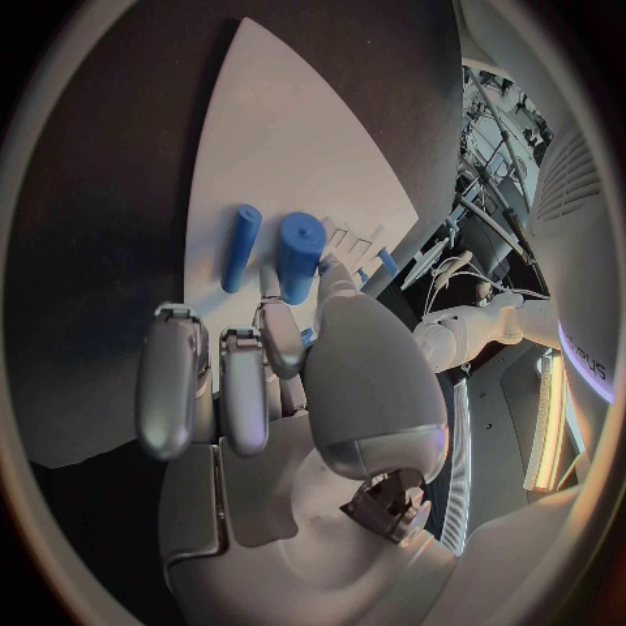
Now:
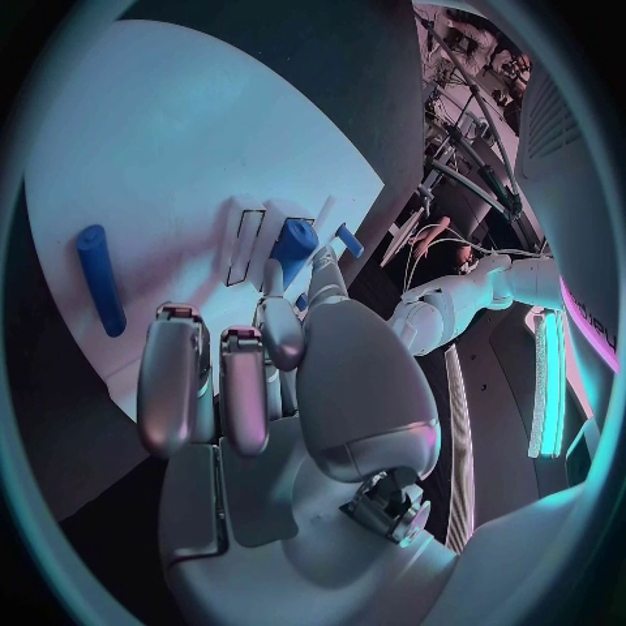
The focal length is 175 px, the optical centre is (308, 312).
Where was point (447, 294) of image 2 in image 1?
[463, 321]
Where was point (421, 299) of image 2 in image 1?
[439, 322]
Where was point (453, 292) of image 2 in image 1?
[468, 321]
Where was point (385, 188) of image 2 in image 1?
[419, 221]
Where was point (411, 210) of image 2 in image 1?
[436, 239]
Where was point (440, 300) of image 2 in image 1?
[455, 326]
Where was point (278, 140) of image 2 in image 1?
[363, 184]
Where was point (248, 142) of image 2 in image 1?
[348, 182]
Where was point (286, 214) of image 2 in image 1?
[358, 236]
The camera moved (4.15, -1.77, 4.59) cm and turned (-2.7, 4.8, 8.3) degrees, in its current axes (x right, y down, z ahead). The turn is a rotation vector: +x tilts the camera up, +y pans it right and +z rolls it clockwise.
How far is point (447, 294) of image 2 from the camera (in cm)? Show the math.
In image 1: (463, 321)
Lens distortion: too large to triangulate
Estimated depth ≈ 28.5 cm
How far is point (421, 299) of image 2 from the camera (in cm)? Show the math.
In image 1: (439, 322)
Lens distortion: too large to triangulate
Estimated depth ≈ 30.9 cm
